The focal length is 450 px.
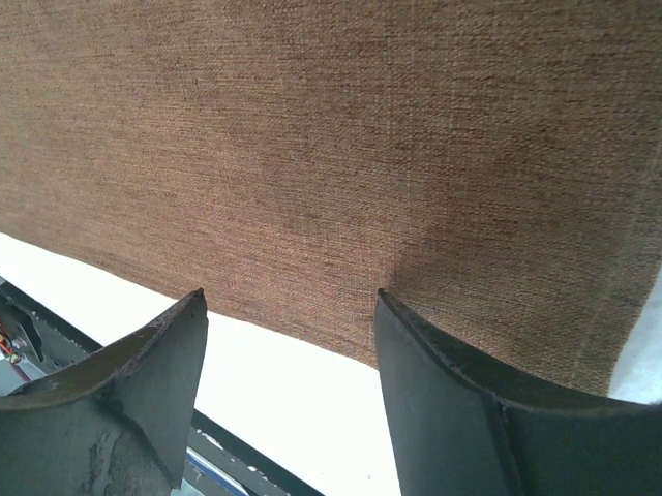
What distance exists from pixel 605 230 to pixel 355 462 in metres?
0.181

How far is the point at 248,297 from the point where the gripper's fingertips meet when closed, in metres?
0.052

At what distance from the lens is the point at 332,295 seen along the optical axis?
0.556 ft

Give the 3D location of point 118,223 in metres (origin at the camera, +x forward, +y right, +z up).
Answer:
(0.215, -0.107, 0.012)

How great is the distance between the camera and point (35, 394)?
2.49 inches

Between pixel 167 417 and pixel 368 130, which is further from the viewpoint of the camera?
pixel 368 130

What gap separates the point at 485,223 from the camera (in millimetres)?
125

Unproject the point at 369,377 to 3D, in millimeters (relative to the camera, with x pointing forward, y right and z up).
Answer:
(190, 16, -55)

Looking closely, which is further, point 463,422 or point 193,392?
point 193,392

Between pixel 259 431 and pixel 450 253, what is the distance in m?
0.199

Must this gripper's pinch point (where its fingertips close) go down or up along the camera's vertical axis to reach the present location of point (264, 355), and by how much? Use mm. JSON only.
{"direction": "down", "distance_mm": 37}

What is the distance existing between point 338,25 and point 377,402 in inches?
5.99

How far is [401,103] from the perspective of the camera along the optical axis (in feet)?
0.387

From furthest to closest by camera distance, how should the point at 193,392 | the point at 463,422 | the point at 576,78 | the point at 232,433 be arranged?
the point at 232,433, the point at 193,392, the point at 576,78, the point at 463,422

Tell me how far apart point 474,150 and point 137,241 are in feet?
0.548

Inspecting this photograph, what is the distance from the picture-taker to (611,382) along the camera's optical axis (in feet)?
0.446

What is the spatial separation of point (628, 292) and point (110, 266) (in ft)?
0.791

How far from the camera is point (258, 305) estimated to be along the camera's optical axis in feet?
0.641

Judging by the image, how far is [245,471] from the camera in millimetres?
326

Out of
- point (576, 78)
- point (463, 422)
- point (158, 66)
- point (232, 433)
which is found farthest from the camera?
point (232, 433)

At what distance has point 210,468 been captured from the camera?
0.363 m

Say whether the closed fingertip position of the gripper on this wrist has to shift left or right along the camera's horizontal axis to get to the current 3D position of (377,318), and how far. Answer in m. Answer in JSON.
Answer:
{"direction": "right", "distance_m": 0.029}

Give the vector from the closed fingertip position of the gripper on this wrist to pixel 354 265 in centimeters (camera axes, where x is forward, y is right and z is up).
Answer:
(0.7, 2.2, 1.1)

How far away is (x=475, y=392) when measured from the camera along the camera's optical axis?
7.3 cm

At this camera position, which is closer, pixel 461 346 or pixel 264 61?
pixel 461 346

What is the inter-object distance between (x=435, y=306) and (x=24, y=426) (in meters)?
0.126

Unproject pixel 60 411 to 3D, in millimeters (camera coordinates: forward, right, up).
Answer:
(52, -34, -20)
